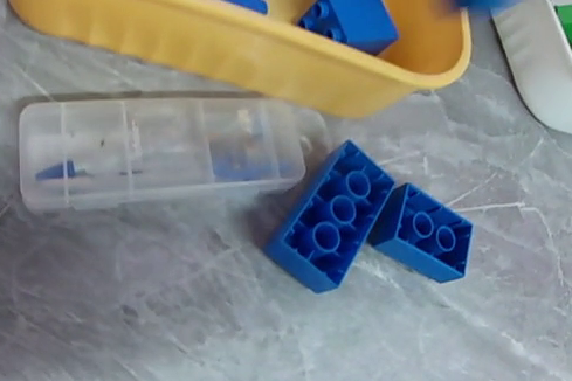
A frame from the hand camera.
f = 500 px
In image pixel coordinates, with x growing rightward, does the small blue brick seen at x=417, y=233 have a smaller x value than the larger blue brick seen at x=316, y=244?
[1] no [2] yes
[1]
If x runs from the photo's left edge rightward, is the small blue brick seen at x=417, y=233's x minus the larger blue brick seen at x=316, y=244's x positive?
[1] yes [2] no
[1]
